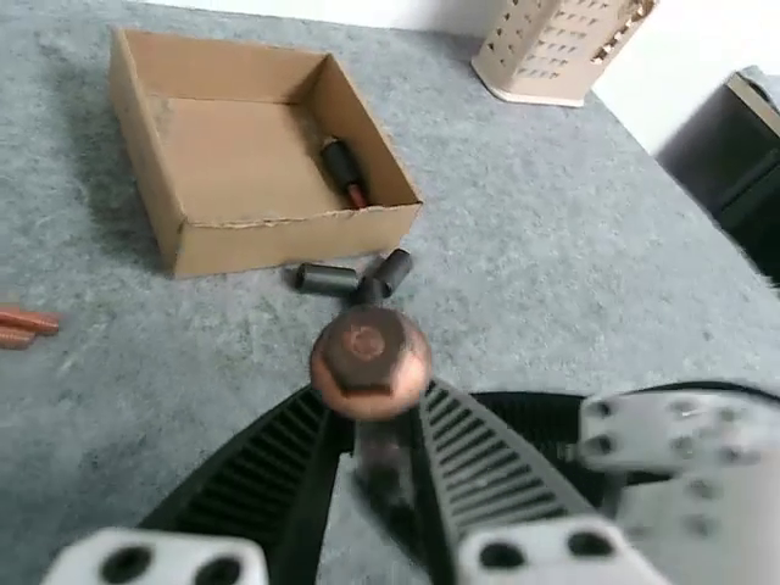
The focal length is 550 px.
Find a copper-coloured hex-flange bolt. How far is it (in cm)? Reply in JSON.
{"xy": [369, 366], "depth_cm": 10.6}
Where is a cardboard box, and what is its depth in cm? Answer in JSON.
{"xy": [226, 121], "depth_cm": 34.6}
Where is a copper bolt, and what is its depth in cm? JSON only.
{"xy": [15, 338], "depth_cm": 23.2}
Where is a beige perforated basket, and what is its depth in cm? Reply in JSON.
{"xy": [545, 51], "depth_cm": 53.6}
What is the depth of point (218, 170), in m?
0.324
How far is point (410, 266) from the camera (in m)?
0.338
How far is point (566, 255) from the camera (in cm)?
40.0
